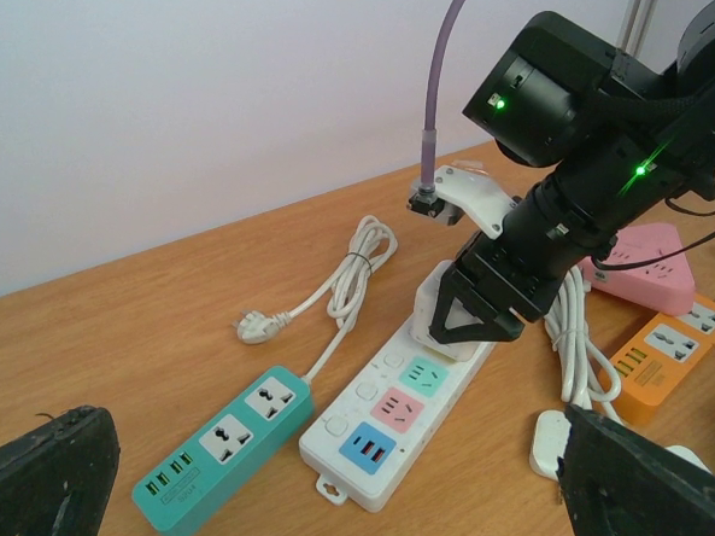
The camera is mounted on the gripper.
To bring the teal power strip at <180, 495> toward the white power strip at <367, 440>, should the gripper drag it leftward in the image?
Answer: No
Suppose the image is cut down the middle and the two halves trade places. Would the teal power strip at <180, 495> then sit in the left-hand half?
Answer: No
